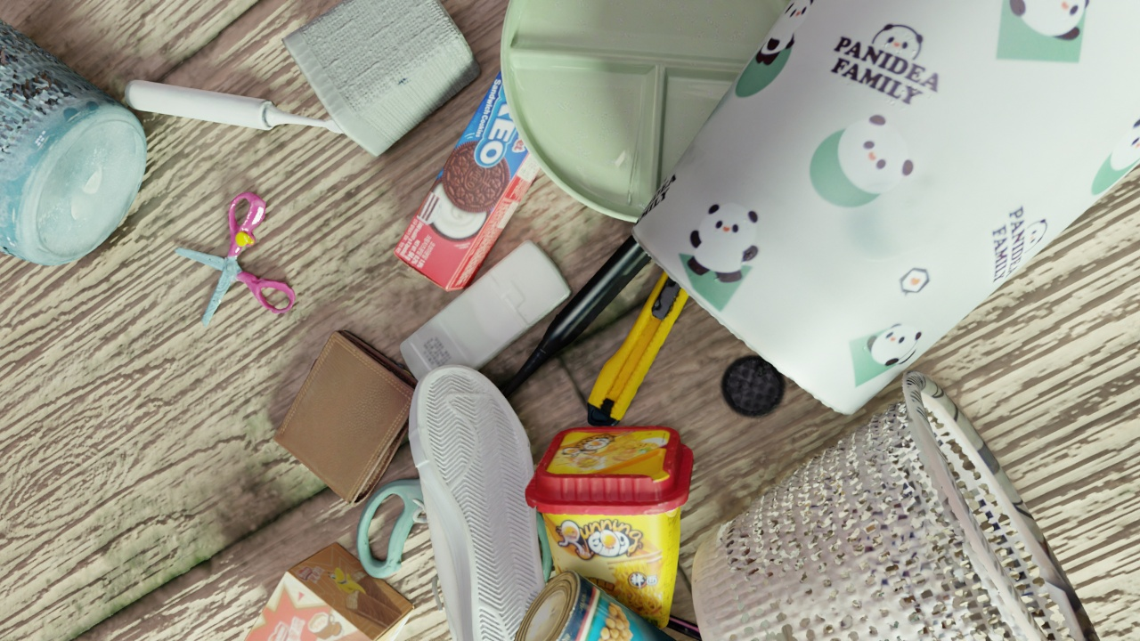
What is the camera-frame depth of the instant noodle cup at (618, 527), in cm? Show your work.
Edges: (659, 426), (660, 628)
Actual size across the line of sight ~ 15.1 cm
Apparent size = sqrt((660 - 659)**2 + (628 - 426)**2) = 202 px
Focal length ~ 820 px
Distance = focal length * actual size / apparent size = 820 * 15.1 / 202 = 61.3 cm
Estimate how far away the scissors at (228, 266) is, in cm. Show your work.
Edges: (241, 192), (280, 313)
Actual size across the line of sight ~ 11.3 cm
Apparent size = sqrt((280 - 241)**2 + (313 - 192)**2) = 127 px
Distance = focal length * actual size / apparent size = 820 * 11.3 / 127 = 73.0 cm
